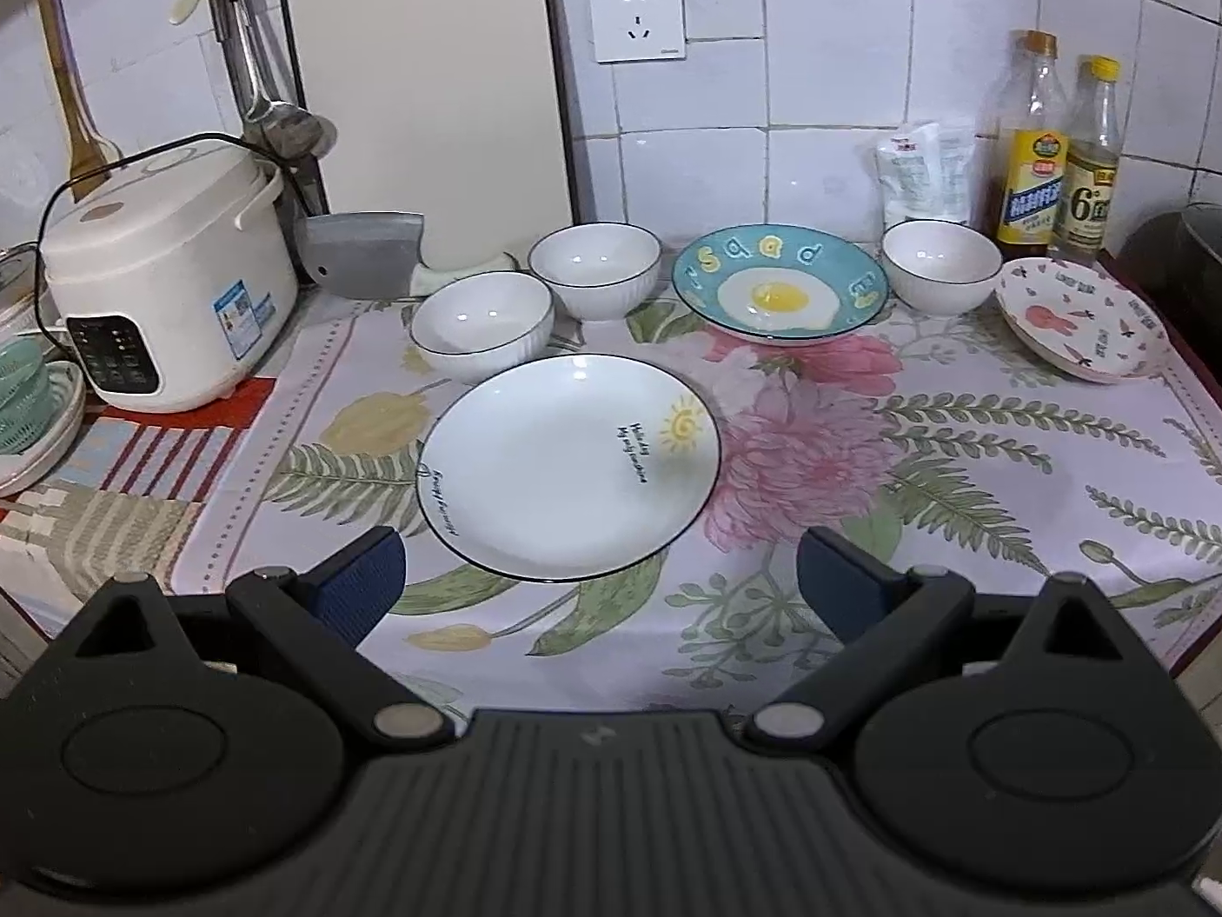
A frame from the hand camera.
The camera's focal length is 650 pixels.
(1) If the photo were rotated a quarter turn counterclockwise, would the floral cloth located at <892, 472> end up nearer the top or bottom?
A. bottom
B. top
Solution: B
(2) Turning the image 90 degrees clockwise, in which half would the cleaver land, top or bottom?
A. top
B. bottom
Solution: A
